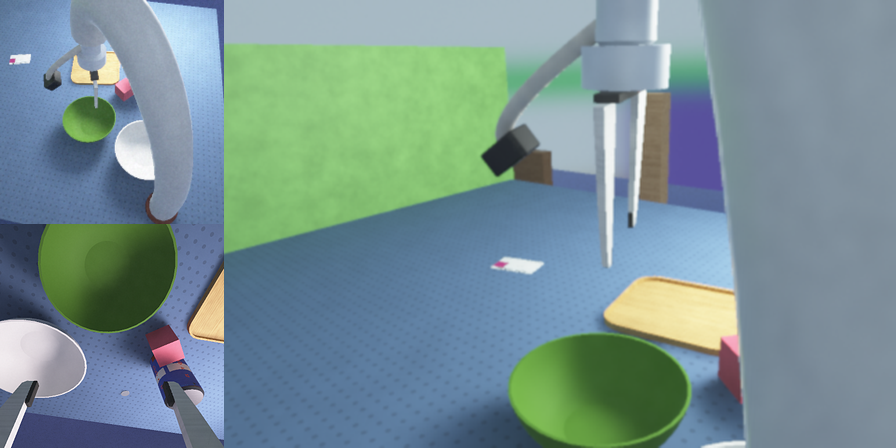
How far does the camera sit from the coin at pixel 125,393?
17.8 in
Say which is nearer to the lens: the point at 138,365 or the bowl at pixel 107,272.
the bowl at pixel 107,272
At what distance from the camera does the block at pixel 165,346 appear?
11.6 in
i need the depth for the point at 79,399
18.0 in
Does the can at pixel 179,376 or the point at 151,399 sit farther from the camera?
the point at 151,399
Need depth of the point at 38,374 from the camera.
14.1 in
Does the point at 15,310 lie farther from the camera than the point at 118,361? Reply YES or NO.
NO
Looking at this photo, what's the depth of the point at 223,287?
11.4 in
